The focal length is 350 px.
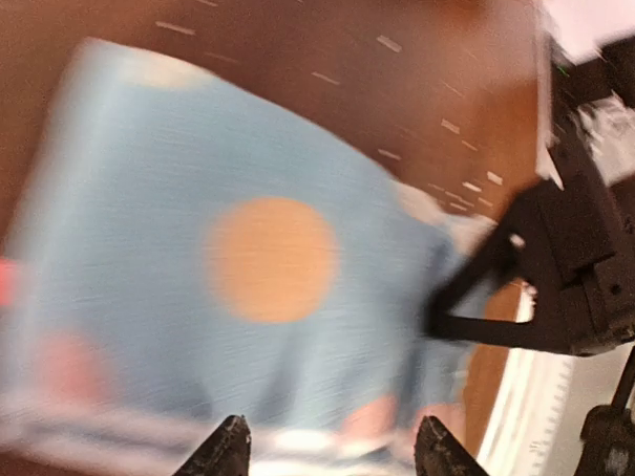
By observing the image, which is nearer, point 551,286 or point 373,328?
point 551,286

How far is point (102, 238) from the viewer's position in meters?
0.10

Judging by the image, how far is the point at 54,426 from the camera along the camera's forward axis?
85 millimetres

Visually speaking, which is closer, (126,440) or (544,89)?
(126,440)

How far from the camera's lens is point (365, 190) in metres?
0.16

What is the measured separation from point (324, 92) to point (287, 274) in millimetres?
87

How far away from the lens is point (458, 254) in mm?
188

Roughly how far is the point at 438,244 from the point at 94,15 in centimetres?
19.8

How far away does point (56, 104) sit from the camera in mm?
98

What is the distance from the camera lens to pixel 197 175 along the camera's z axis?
12.2cm

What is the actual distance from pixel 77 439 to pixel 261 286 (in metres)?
0.09

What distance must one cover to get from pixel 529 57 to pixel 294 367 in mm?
397

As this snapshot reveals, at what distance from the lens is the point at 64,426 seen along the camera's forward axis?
0.09m

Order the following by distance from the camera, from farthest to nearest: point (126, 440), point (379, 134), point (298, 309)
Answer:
point (379, 134) > point (298, 309) > point (126, 440)

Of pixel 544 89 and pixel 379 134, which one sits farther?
pixel 544 89

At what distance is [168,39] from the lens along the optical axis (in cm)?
12.2

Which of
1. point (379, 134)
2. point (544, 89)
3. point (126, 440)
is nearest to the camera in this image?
point (126, 440)

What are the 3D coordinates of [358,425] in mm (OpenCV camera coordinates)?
(18, 85, 144)

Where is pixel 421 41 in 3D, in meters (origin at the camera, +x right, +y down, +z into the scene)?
(0.068, -0.132, 0.204)

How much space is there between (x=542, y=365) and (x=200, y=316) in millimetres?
268

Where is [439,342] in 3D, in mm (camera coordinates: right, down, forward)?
(64, 55, 173)

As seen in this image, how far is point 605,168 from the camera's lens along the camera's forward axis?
423mm

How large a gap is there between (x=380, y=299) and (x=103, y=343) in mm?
116
